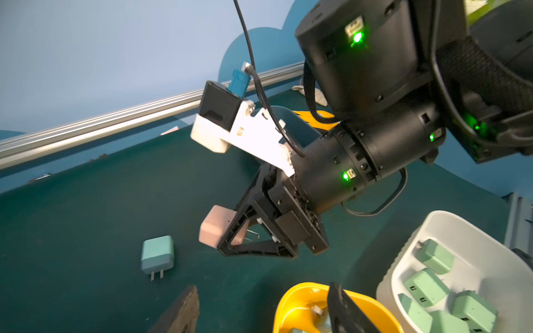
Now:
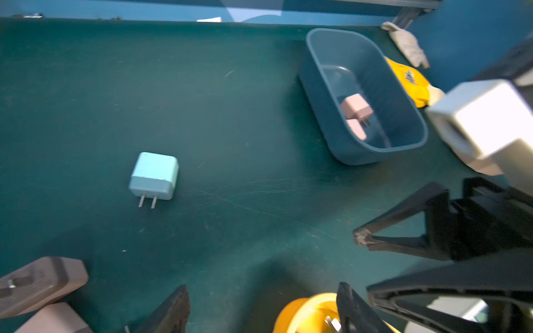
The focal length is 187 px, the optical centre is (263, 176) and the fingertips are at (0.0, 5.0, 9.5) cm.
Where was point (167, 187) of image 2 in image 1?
[168, 258]
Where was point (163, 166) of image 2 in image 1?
[162, 244]
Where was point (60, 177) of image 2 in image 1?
[89, 281]
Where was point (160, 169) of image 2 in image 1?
[161, 248]
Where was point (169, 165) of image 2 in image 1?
[166, 242]
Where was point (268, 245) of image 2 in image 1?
[254, 273]
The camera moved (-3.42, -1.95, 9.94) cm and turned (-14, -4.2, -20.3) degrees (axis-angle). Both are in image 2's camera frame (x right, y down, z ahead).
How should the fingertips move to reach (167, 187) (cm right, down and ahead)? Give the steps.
Match in image 1: (168, 258)
Lens distortion: small, but non-square pixels can throw off triangulation
Depth by eye ≈ 20.2 cm
Right of the camera ≈ -10.5 cm
Down from the camera ≈ 1.1 cm
Offset = (right, down, depth) - fingertips = (-10.5, 1.1, 20.2) - (0.0, 5.0, 9.5) = (-10.5, -3.9, 10.7) cm
Would closing now pinch that exact spot? no
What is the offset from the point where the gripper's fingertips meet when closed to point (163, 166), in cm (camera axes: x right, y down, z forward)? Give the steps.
Match in image 1: (162, 244)
Lens distortion: small, but non-square pixels can throw off triangulation
Depth by eye ≈ 20.9 cm
Right of the camera = (x - centre x) × depth / focal length = (163 - 263) × 20.9 / 187 = -11.2 cm
Down from the camera = (y - centre y) × depth / focal length = (166 - 176) × 20.9 / 187 = -1.1 cm
Offset = (right, down, depth) - fingertips = (-11.2, -1.1, 20.9) - (0.0, 5.0, 9.5) = (-11.2, -6.1, 11.4) cm
Would closing now pinch that exact spot? no
